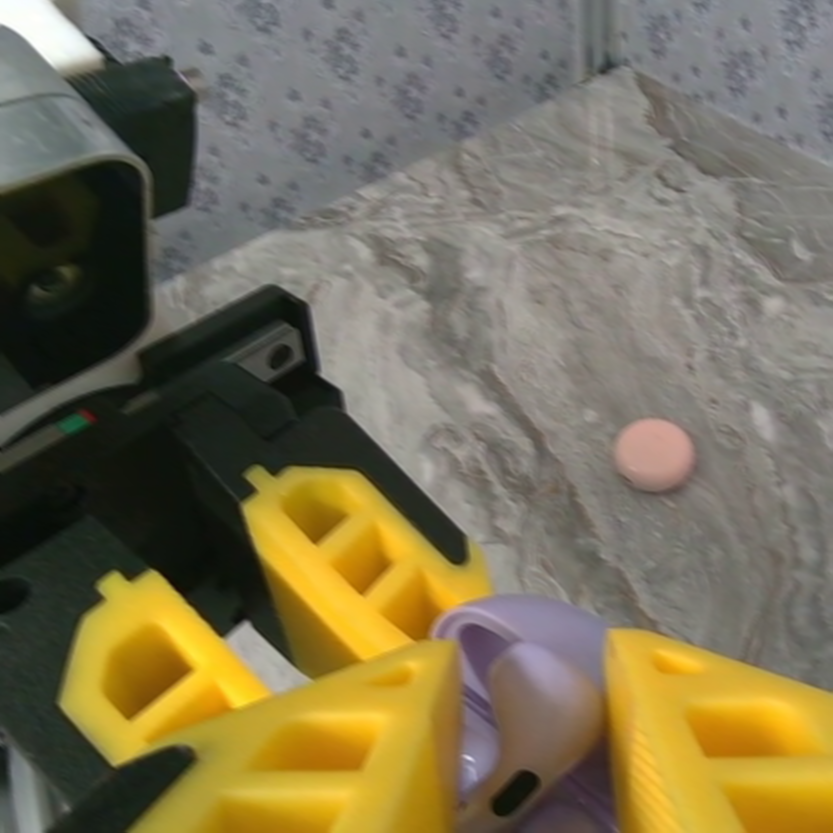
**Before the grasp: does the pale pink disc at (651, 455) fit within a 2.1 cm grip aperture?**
no

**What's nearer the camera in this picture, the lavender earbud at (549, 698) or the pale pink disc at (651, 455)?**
the lavender earbud

